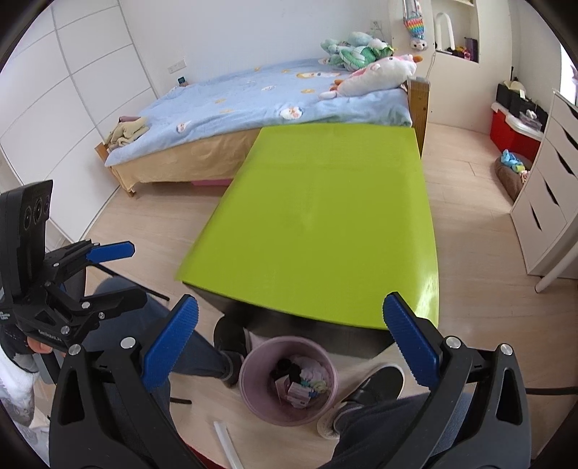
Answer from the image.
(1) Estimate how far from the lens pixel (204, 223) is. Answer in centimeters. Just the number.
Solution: 106.2
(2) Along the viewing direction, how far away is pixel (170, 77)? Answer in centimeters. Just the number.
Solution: 166.7
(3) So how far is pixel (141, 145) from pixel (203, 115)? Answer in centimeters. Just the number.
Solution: 45.2
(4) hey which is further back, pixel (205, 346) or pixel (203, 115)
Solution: pixel (203, 115)
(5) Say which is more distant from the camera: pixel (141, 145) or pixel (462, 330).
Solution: pixel (141, 145)
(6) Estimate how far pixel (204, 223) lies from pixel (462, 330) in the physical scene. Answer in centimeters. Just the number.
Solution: 119.2
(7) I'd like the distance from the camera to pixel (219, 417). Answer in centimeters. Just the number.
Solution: 49.6
